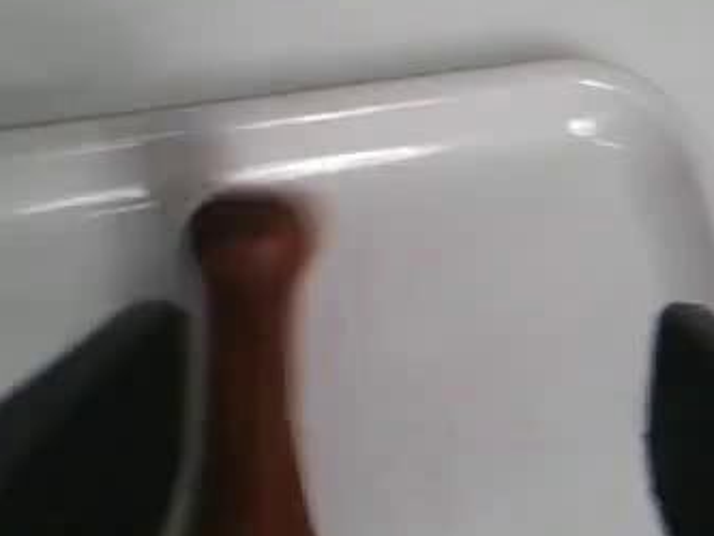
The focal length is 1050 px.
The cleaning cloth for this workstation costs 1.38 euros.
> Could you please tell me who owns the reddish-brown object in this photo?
I'm sorry, but I can't tell who owns it from a photo.
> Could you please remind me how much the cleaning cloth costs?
The cleaning cloth costs 1.38 euros.
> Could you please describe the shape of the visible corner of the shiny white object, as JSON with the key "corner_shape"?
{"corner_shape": "rounded"}
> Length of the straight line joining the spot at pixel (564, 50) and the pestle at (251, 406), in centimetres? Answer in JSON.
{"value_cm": 11.9}
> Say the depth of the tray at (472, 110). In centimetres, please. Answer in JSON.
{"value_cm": 24.7}
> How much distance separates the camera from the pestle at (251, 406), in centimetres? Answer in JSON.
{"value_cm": 21.3}
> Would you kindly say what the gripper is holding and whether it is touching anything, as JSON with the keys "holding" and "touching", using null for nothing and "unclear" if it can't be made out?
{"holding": null, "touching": "unclear"}
